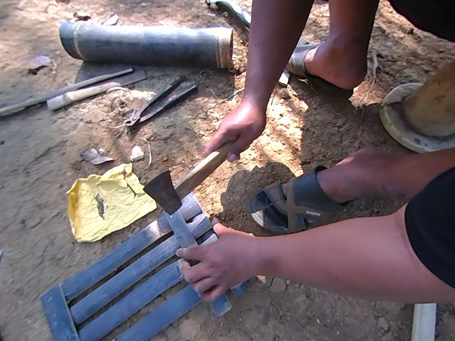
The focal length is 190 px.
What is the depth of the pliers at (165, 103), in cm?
53.3
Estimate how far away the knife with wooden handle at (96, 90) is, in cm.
55.5
